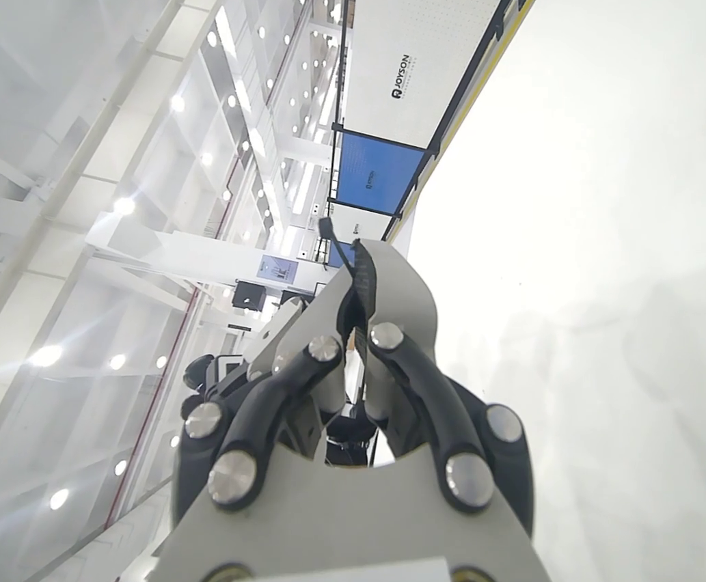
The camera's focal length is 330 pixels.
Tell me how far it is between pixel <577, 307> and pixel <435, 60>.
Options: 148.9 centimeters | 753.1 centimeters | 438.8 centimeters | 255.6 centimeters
255.6 centimeters
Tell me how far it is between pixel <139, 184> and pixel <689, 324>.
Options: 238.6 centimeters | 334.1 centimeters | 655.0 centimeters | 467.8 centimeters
655.0 centimeters
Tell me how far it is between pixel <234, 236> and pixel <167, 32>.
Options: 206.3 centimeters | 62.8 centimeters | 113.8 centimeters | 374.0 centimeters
374.0 centimeters
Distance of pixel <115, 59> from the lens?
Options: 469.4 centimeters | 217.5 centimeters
469.4 centimeters
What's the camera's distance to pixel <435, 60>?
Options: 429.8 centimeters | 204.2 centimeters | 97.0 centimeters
204.2 centimeters
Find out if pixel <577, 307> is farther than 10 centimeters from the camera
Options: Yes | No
Yes
